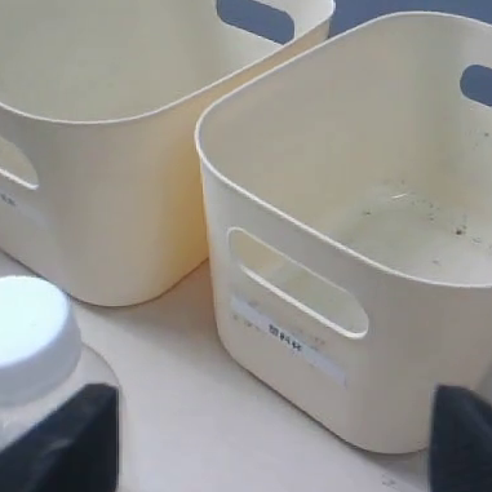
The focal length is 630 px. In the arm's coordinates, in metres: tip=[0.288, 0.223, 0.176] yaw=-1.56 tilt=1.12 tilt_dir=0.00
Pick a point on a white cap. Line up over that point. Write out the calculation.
White cap: at (8, 337)
Spot straight below the gripper: below the image
Error right in the image ≈ -0.078 m
Error up in the image ≈ 0.053 m
Image right, in the arm's axes = (cos(yaw), sin(yaw)) = (cos(-1.56), sin(-1.56)) = (0.011, -1.000)
Image up, in the arm's axes = (-sin(yaw), cos(yaw)) = (1.000, 0.011)
Move = error right × image right + error up × image up = -0.078 × (0.011, -1.000) + 0.053 × (1.000, 0.011) = (0.052, 0.079) m
New position = tip + move = (0.288, 0.223) + (0.052, 0.079) = (0.340, 0.302) m
Distance to move = √(0.052² + 0.079²) = 0.095 m
Already lined up (within 0.02 m)? 0.095 ≥ 0.02, so no
